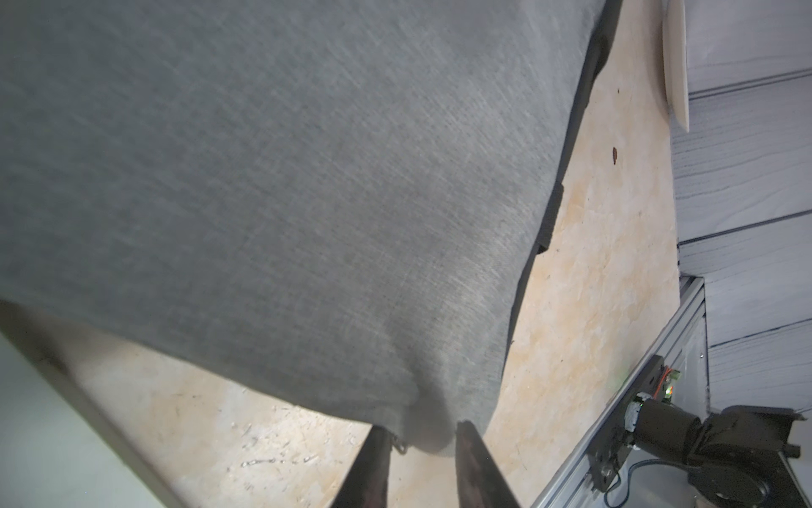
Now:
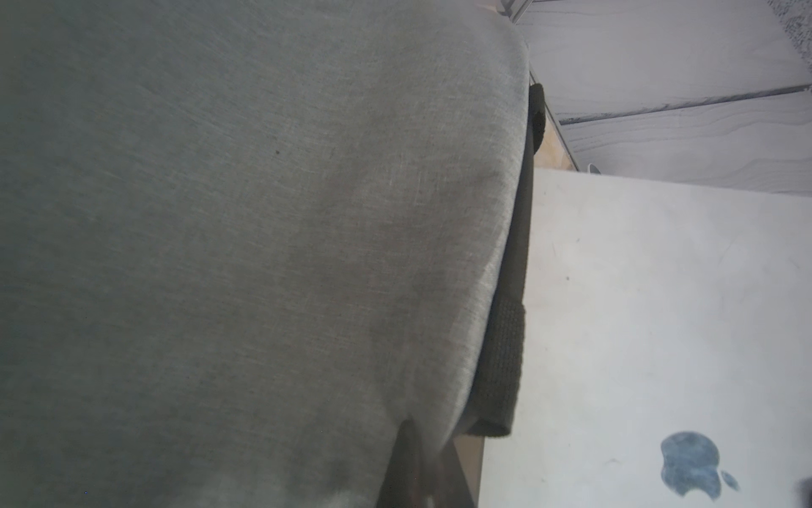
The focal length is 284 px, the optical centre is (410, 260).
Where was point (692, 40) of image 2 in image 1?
out of view
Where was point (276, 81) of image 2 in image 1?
out of view
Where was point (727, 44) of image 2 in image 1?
out of view
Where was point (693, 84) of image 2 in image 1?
out of view
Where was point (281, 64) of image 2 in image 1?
out of view
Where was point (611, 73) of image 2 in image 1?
out of view
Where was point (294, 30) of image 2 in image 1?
out of view
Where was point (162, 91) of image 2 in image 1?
out of view
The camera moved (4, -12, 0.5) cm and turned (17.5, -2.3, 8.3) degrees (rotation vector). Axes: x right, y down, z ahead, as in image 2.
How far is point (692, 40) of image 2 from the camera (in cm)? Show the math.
In image 1: out of view, so can't triangulate
Depth ≈ 36.0 cm
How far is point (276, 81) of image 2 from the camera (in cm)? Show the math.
In image 1: out of view, so can't triangulate
Depth ≈ 13.2 cm
